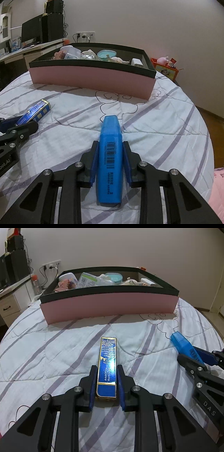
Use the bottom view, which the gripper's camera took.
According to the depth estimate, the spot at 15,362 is 10.9 cm from the camera.
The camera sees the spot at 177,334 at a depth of 14.7 cm.
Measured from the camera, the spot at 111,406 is 8.9 cm away.
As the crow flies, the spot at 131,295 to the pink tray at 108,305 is 4.5 cm.
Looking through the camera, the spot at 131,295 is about 17.0 cm away.
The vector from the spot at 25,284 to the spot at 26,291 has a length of 8.0 cm.
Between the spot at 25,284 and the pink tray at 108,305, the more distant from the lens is the spot at 25,284.
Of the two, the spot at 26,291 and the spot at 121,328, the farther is the spot at 26,291.
